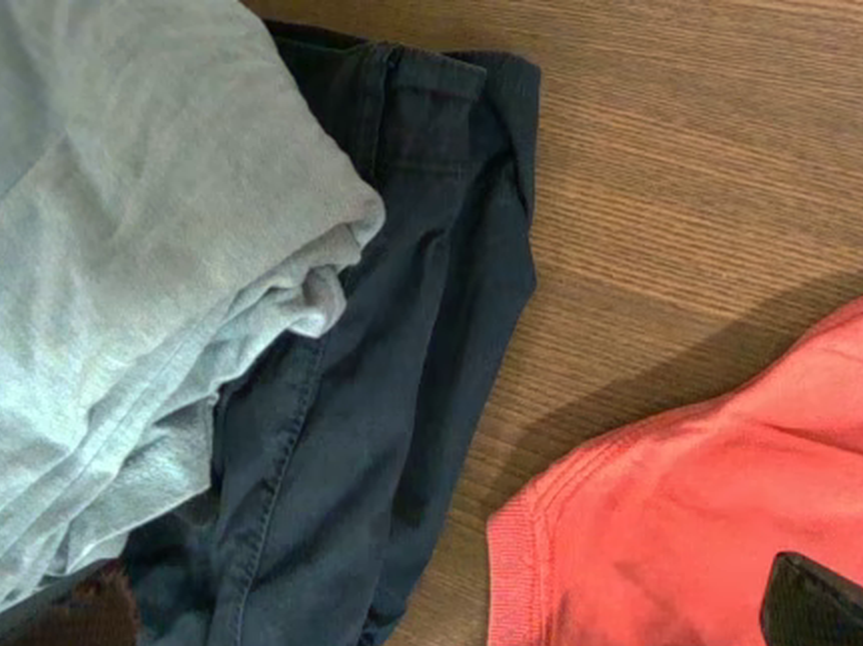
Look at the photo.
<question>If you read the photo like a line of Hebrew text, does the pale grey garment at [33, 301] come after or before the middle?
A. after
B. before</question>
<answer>A</answer>
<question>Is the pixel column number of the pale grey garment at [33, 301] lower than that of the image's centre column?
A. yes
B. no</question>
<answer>A</answer>
